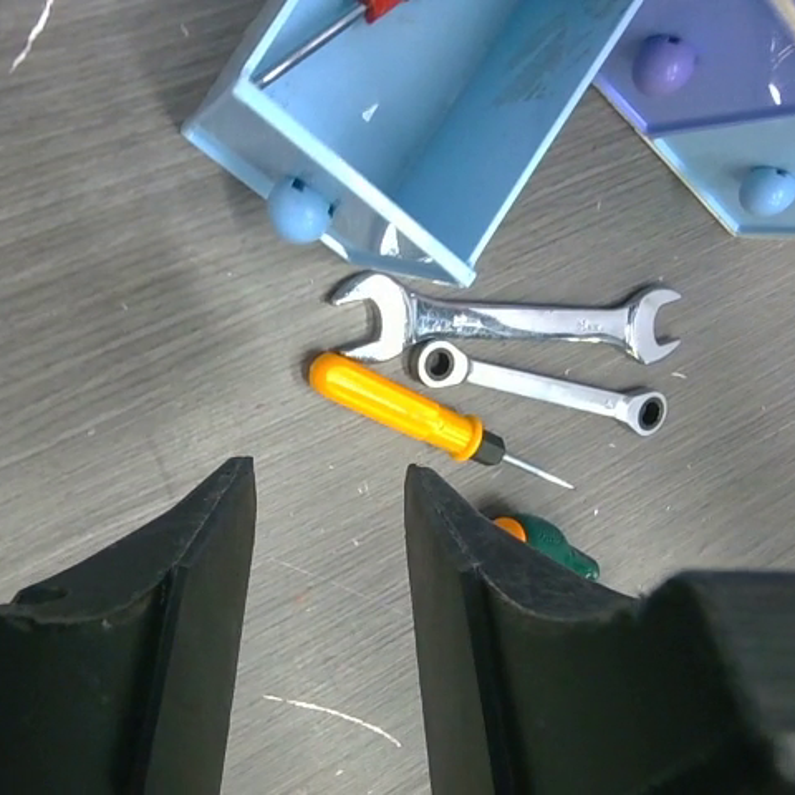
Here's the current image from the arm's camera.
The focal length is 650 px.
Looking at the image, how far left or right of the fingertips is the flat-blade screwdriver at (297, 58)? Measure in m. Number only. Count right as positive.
-0.011
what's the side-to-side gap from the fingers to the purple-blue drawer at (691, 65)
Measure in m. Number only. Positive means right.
0.119
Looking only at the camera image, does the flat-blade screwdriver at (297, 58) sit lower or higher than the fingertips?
higher
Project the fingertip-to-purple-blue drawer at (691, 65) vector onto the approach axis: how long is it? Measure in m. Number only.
0.139
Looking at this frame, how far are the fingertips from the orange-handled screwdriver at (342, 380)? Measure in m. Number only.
0.081
